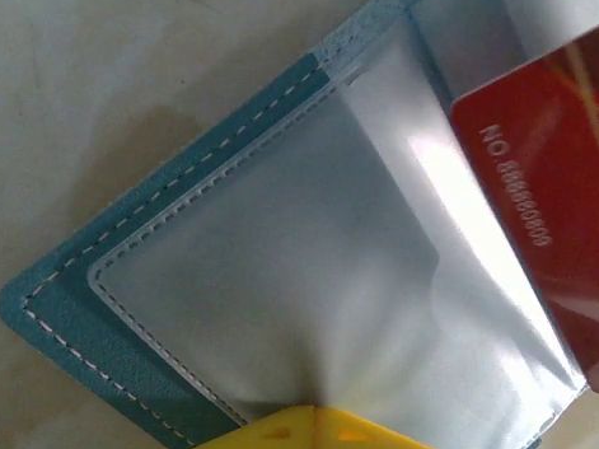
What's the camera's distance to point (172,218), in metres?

0.078 metres

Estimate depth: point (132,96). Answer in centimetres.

7.5 centimetres

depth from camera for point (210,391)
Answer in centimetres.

8.7 centimetres

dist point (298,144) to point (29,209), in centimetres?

4.1 centimetres

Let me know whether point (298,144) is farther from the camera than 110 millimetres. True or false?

False

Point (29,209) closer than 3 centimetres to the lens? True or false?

False

